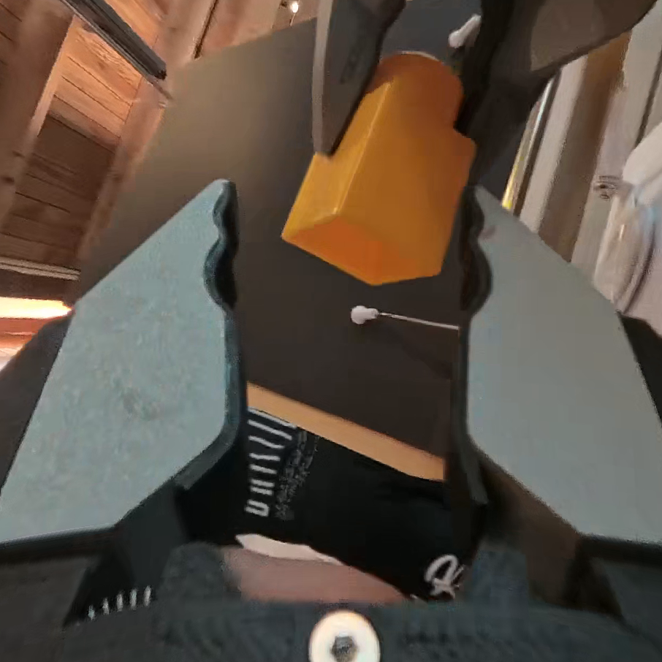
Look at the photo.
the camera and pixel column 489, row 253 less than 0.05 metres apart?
no
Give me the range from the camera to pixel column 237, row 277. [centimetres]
41.0 centimetres
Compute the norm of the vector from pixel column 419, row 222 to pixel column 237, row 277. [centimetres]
28.4 centimetres
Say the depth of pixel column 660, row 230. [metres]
0.350 metres
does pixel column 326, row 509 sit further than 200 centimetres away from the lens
no
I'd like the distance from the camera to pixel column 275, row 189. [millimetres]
416 millimetres
